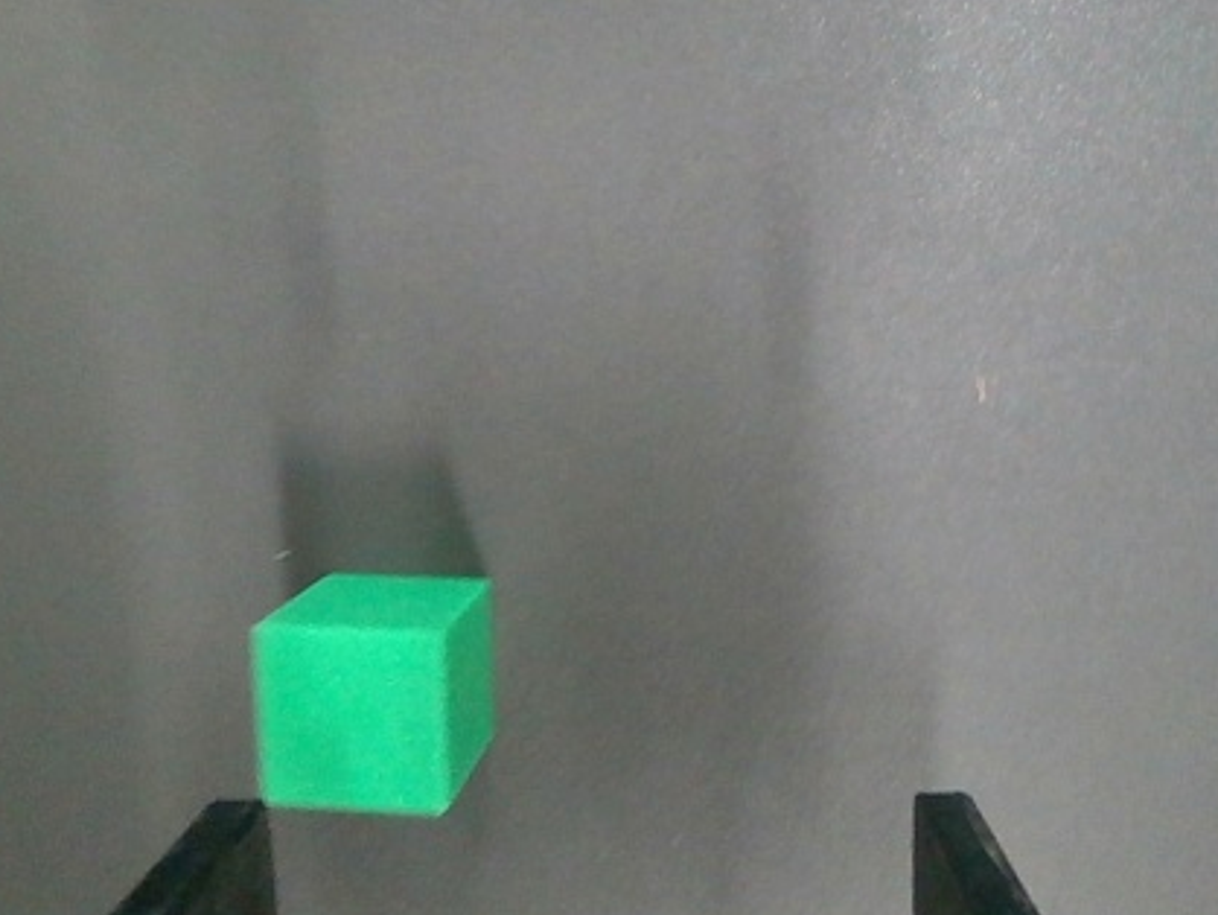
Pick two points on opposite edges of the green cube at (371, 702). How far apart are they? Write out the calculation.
True span ~ 4.6 cm
Opposite edges: (371, 578), (371, 811)
Span in pixels = 811 - 578 = 233 px
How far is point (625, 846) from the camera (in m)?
0.240
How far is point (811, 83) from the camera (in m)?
0.215
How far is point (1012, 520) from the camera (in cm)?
22.5
